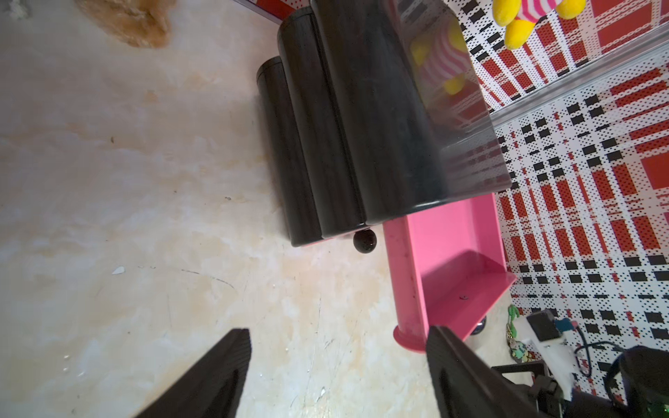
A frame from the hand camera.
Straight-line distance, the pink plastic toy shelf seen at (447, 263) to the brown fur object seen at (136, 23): 35.3 cm.
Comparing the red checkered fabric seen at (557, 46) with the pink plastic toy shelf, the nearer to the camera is the pink plastic toy shelf.
